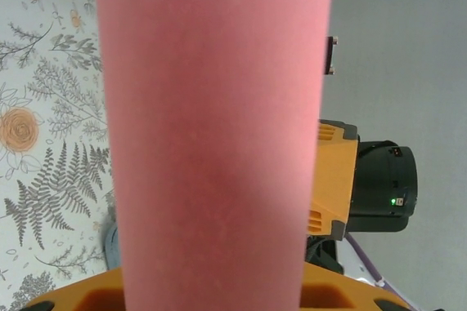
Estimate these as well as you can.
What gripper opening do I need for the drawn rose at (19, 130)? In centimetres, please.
3.5 cm

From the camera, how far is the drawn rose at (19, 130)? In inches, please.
11.3 in

